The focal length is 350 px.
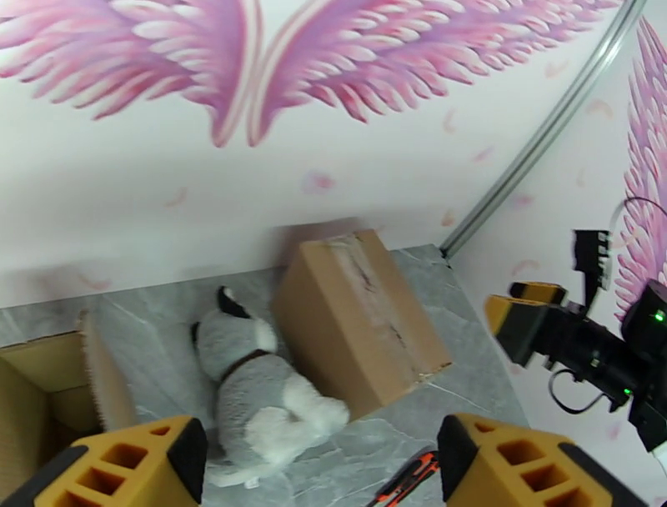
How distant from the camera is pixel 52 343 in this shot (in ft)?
0.910

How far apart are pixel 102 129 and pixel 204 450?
1.068 feet

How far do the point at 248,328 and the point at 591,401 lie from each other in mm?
739

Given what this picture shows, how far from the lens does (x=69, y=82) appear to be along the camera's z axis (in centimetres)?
21.6

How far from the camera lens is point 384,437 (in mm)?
510

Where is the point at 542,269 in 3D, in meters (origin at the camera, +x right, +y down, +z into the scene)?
(0.483, 0.019, 0.669)

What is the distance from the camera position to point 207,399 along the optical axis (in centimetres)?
45.1

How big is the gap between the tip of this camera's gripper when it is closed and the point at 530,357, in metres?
0.270

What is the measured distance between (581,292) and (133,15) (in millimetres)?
854

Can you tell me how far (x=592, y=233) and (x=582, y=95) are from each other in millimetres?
465

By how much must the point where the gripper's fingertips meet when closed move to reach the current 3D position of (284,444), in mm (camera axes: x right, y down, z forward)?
(-48, 154, 259)

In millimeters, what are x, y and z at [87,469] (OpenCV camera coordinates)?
(-52, 46, 51)

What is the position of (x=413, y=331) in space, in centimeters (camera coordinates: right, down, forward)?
(11.4, 9.1, 44.3)

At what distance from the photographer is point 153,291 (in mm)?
514

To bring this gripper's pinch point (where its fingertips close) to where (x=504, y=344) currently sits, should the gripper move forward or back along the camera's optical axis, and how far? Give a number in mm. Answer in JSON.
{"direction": "forward", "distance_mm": 198}

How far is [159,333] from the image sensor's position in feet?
1.569

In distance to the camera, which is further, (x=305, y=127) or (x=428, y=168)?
(x=428, y=168)

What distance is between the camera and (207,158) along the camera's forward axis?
0.374 m

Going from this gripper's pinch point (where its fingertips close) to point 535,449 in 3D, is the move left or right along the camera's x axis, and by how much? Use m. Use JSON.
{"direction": "right", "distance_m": 0.048}

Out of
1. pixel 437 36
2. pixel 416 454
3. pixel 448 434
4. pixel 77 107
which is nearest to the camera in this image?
pixel 448 434

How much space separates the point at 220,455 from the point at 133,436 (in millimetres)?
413

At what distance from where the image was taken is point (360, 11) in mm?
287

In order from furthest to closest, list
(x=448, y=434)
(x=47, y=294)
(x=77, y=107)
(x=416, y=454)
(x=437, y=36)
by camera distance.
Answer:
(x=416, y=454) → (x=47, y=294) → (x=437, y=36) → (x=77, y=107) → (x=448, y=434)

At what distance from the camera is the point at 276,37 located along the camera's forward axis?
0.284 m

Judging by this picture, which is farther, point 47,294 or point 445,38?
point 47,294

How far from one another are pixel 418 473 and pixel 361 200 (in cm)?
46.3

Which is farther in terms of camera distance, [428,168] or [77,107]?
[428,168]
